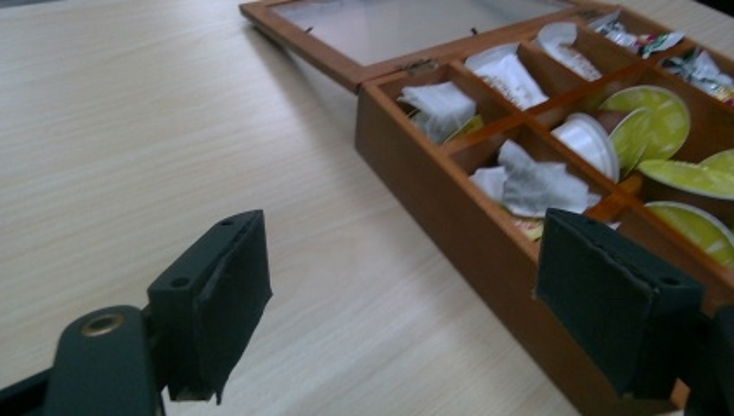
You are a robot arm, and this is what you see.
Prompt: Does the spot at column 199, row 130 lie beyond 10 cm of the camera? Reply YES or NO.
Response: YES

